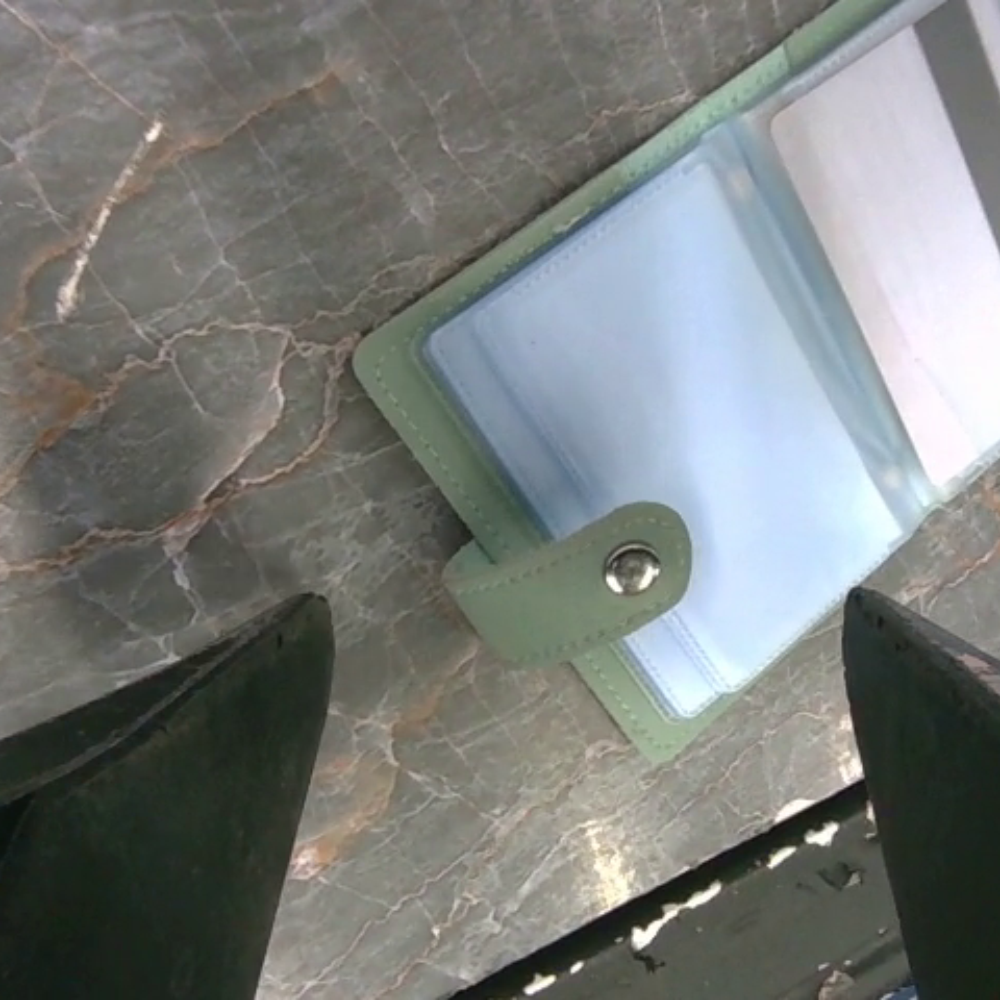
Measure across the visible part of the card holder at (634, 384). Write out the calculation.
Real size ≈ 9.7 cm
Opposite edges: (634, 152), (905, 532)
Size in the image = √((905 − 634)² + (532 − 152)²) = 467 px
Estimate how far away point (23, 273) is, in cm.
13.2
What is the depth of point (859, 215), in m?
0.173
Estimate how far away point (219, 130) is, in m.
0.139
